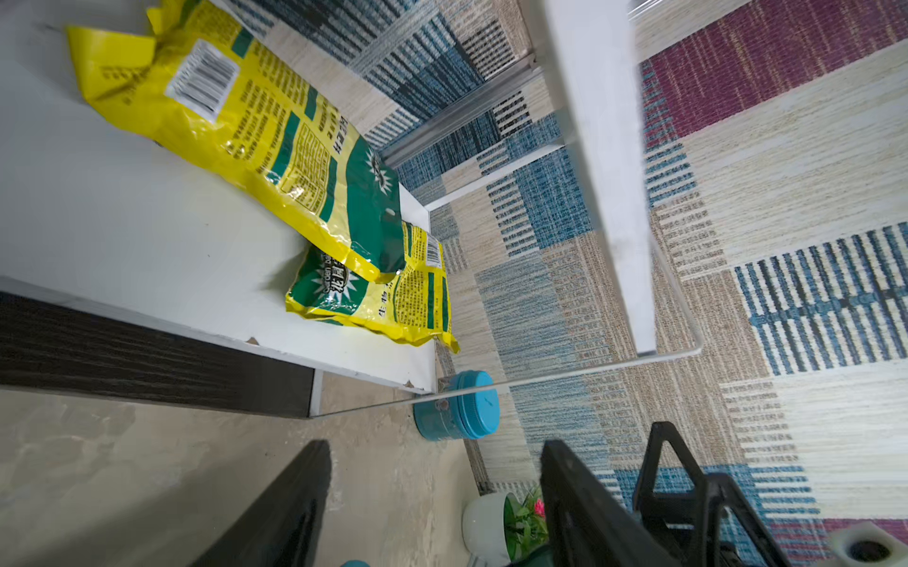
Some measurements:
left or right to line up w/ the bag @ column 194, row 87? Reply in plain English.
Measured against the claw, the bag @ column 194, row 87 lies left.
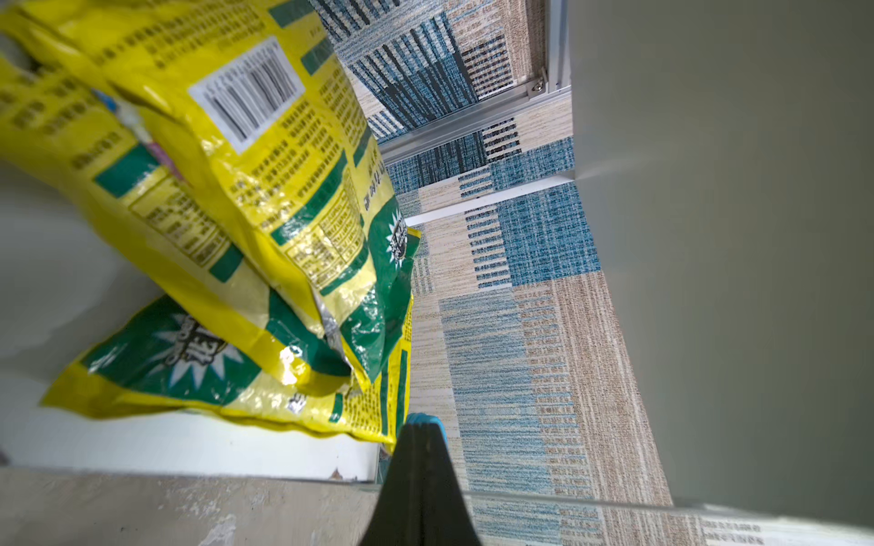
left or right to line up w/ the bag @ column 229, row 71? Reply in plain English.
Measured against the claw, the bag @ column 229, row 71 lies left.
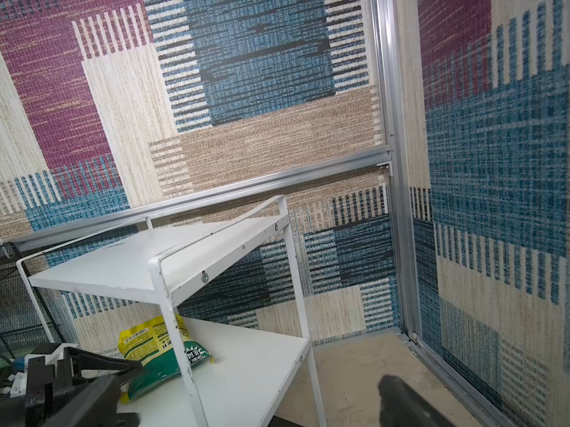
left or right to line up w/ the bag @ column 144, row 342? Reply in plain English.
Measured against the claw, the bag @ column 144, row 342 lies left.
